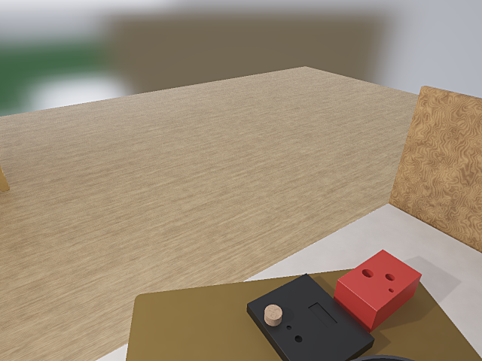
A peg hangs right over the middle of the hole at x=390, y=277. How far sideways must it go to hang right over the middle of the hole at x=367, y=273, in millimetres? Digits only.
41
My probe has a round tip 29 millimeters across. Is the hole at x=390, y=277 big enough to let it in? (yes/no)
No
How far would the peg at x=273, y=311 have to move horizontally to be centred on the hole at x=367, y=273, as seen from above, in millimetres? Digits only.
204
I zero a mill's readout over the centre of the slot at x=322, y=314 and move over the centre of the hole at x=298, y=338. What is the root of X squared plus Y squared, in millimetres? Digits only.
70
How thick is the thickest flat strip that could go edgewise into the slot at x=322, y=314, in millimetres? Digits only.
24
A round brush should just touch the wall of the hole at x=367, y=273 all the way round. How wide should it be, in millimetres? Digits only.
22
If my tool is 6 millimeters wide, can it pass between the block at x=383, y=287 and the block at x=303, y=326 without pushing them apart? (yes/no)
Yes
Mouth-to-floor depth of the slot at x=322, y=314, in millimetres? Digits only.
3
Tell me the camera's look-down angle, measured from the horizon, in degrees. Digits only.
31
